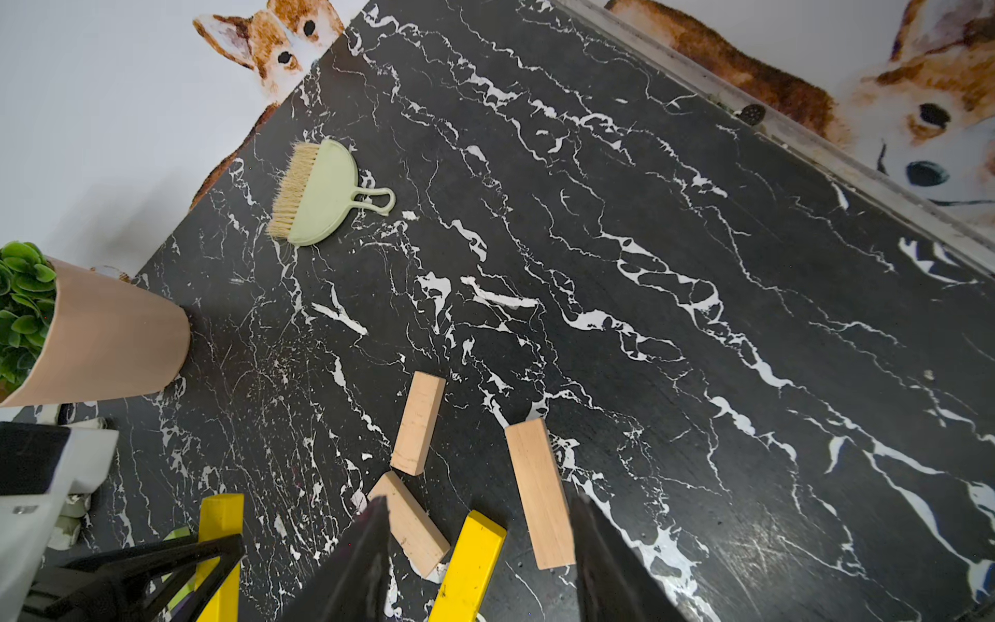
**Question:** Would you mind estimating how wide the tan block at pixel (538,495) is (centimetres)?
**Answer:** 3 cm

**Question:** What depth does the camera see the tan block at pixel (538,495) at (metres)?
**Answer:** 0.25 m

